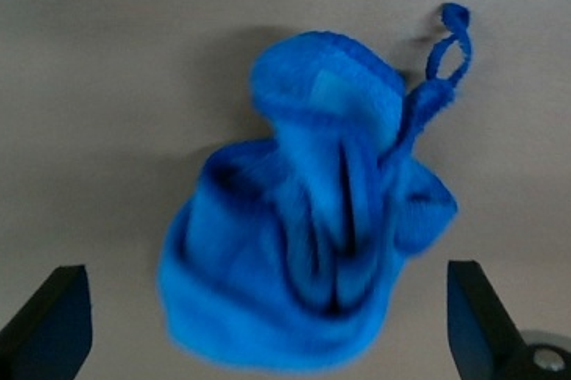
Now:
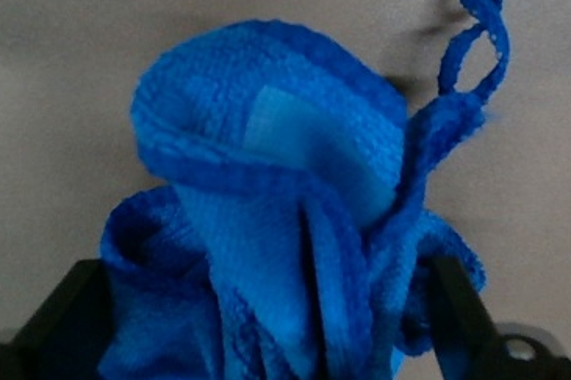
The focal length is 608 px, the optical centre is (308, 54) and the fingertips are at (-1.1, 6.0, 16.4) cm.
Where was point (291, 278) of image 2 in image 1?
[334, 184]
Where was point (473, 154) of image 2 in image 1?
[448, 121]
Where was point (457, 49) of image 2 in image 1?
[438, 51]
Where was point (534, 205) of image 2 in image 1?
[491, 159]
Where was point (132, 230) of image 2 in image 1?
[221, 170]
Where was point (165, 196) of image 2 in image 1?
[241, 150]
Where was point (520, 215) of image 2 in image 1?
[481, 166]
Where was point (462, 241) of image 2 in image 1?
[442, 184]
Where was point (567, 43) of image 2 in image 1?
[515, 48]
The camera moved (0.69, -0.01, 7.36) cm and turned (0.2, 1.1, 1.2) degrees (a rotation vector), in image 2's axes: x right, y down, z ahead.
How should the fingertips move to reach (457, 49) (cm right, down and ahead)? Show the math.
Same point in image 1: (438, 51)
Lens distortion: small
With the camera's turn undone = (438, 51) rotated by (-0.2, -1.1, -1.2) degrees = (426, 51)
Disparity in x = 426 - 457 = -31 px
Pixels from centre = 426 - 308 = 118 px
Depth = (focal length * move right - pixels from centre * move ahead) / disparity = (608 * 0.69 - 118 * 7.36) / (-31) = (419.52 - 868.48) / (-31) = -448.96 / (-31) = 14.5 cm
Right of the camera = (x - centre x) * depth / focal length = (457 - 308) * 14.5 / 608 = 3.6 cm
Down from the camera = (y - centre y) * depth / focal length = (49 - 54) * 14.5 / 608 = -0.1 cm
From the fingertips = (right, down, depth) - fingertips = (3.6, -0.1, 14.5) - (-1.1, 6.0, 16.4) = (4.7, -6.1, -1.9) cm
Between the fingers? no
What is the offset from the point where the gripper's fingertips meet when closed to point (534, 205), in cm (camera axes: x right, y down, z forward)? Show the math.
Same point in image 1: (491, 159)
Lens distortion: small
With the camera's turn undone = (491, 159) rotated by (-0.2, -1.1, -1.2) degrees = (481, 157)
Disparity in x = 481 - 534 = -53 px
Pixels from centre = 481 - 308 = 173 px
Depth = (focal length * move right - pixels from centre * move ahead) / disparity = (608 * 0.69 - 173 * 7.36) / (-53) = (419.52 - 1273.28) / (-53) = -853.76 / (-53) = 16.1 cm
Right of the camera = (x - centre x) * depth / focal length = (534 - 308) * 16.1 / 608 = 6.0 cm
Down from the camera = (y - centre y) * depth / focal length = (205 - 54) * 16.1 / 608 = 4.0 cm
From the fingertips = (right, down, depth) - fingertips = (6.0, 4.0, 16.1) - (-1.1, 6.0, 16.4) = (7.1, -2.0, -0.3) cm
Between the fingers? no
